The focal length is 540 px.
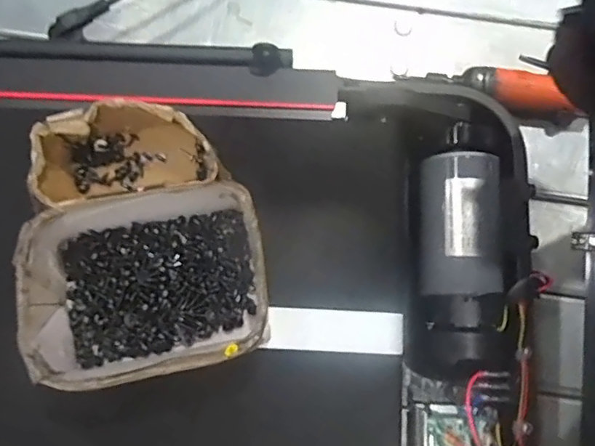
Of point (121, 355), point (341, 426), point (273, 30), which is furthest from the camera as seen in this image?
point (273, 30)

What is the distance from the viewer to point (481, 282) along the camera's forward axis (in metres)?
0.474

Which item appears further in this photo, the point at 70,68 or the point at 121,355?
the point at 70,68

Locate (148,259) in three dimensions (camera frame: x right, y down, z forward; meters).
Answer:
(-0.130, 0.032, 0.472)

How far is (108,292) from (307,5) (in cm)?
38.6

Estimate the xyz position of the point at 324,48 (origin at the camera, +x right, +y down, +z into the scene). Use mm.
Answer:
(31, -200, 618)

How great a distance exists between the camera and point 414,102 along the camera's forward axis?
19.79 inches

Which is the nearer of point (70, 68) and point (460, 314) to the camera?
point (460, 314)

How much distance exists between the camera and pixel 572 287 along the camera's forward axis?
55.5cm

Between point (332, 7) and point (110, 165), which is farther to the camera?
point (332, 7)

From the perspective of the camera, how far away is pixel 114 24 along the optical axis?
2.002 ft

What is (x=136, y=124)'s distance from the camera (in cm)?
49.0

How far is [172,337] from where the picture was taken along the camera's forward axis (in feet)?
1.511

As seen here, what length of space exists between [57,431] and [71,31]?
387 mm

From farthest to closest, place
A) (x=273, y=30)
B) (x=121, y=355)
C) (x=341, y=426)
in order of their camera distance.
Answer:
(x=273, y=30) → (x=341, y=426) → (x=121, y=355)

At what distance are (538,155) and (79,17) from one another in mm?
510

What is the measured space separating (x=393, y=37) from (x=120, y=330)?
433 mm

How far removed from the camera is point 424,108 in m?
0.504

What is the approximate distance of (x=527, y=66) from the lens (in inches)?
22.68

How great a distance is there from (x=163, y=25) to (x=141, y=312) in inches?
13.33

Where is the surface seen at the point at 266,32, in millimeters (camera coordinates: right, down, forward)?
(-35, -218, 617)

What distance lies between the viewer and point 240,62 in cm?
52.2

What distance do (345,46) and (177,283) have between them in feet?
1.110
